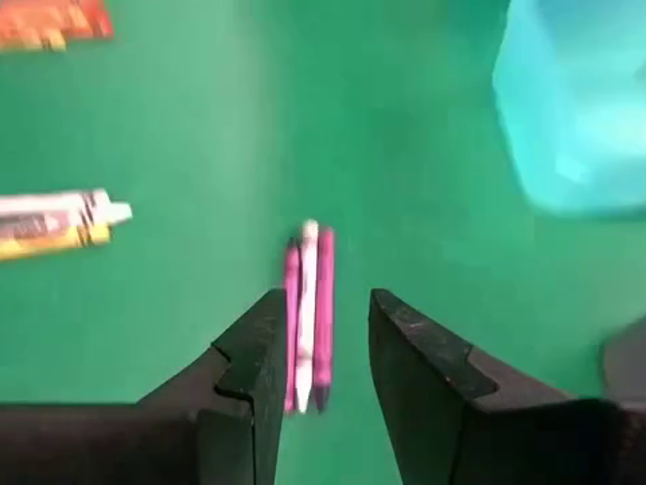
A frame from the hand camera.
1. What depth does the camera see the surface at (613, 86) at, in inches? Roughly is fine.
12 in
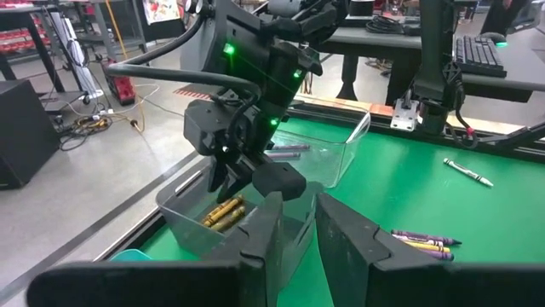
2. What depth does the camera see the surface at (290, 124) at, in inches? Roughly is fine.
28 in
